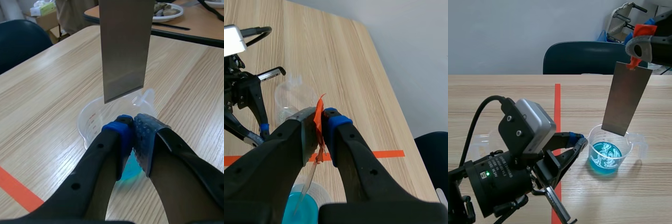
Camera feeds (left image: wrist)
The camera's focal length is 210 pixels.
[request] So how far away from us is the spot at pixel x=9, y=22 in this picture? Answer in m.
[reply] About 0.588 metres
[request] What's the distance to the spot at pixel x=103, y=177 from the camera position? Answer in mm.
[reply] About 83 millimetres
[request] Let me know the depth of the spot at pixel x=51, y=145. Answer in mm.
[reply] About 339 millimetres
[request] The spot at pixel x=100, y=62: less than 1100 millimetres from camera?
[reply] Yep
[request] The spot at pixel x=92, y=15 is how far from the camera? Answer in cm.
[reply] About 77.6 centimetres
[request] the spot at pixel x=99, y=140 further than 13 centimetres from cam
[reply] Nope
